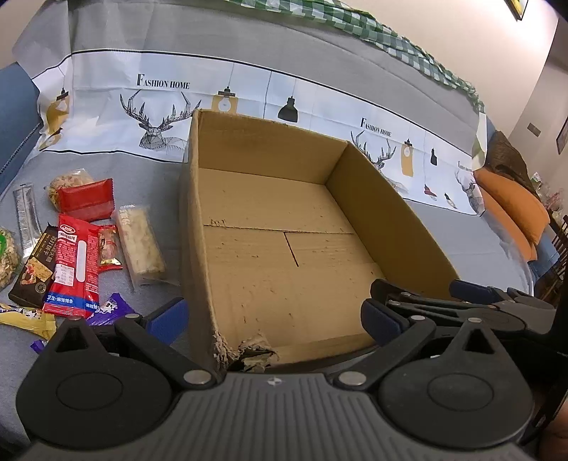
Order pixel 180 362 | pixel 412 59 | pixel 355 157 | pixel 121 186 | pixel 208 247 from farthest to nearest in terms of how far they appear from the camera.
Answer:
pixel 412 59 > pixel 355 157 > pixel 121 186 > pixel 208 247 > pixel 180 362

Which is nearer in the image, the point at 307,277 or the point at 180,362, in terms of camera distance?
the point at 180,362

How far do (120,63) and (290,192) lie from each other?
480 millimetres

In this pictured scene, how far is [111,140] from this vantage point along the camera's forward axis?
1.412 feet

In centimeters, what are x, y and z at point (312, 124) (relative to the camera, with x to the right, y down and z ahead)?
(9.9, -31.0, 67.3)

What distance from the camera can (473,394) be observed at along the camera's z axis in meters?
0.043

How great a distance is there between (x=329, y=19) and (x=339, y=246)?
602 mm

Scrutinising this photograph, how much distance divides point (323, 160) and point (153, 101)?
407 mm

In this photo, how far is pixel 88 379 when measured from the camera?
0.161ft

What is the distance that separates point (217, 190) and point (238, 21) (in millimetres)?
442

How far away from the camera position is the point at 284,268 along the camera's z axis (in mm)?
336

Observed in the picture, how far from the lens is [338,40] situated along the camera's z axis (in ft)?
1.841

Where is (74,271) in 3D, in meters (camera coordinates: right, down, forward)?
(-0.216, 0.037, 0.220)

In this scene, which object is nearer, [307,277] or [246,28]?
[307,277]

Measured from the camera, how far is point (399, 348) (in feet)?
0.235

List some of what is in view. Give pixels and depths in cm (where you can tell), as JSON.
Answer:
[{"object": "long red packet", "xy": [75, 266], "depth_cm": 22.6}, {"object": "purple wrapper", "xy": [110, 309], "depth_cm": 22.8}, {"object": "yellow wrapper", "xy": [21, 317]}, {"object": "silver stick pack", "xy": [27, 216]}, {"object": "puffed snack bag", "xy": [67, 179], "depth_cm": 26.9}, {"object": "dark chocolate packet", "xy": [34, 273]}]

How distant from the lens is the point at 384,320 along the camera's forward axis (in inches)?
4.05

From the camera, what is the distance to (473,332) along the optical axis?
0.069m
